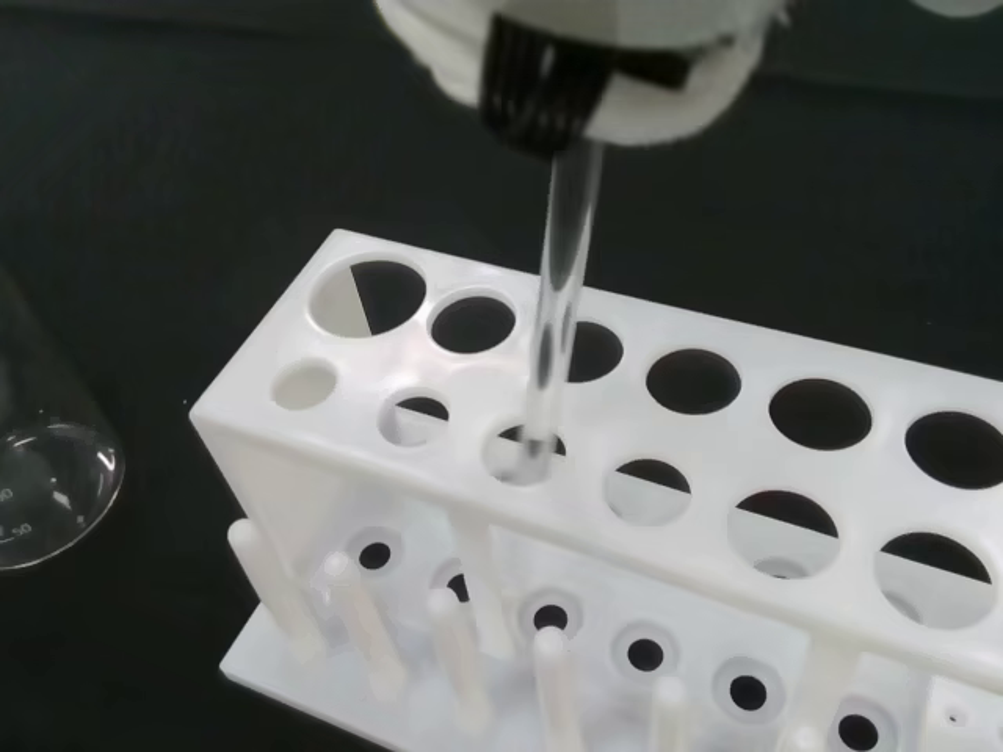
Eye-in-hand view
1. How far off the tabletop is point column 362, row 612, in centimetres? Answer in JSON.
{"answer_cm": 4.5}
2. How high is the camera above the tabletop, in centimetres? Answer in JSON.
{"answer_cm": 26.0}
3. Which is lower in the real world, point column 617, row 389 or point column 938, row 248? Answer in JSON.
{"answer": "point column 938, row 248"}
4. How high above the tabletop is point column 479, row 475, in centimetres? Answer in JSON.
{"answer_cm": 9.3}
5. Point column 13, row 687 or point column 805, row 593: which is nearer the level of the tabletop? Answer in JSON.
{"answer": "point column 13, row 687"}
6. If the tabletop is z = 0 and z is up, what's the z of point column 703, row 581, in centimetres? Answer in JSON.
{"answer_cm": 9.2}
